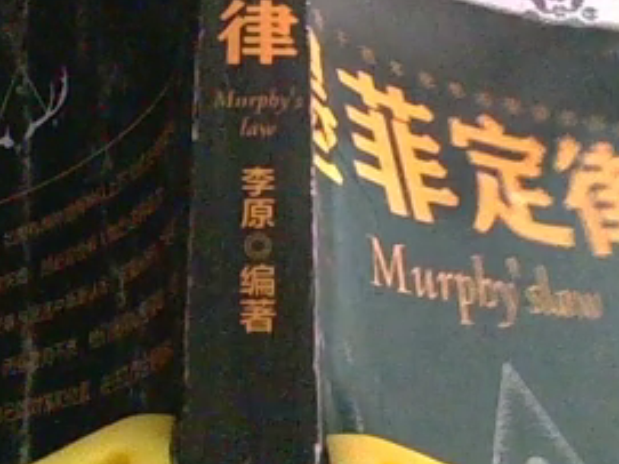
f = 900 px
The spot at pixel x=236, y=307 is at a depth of 8.3 centimeters.
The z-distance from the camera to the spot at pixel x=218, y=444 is 8.0 centimeters.
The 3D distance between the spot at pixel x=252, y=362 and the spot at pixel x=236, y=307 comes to 0.5 centimeters.
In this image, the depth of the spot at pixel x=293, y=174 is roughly 8.7 centimeters.
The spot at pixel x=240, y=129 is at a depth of 8.7 centimeters.
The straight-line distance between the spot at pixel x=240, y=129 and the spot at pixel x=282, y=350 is 2.2 centimeters.
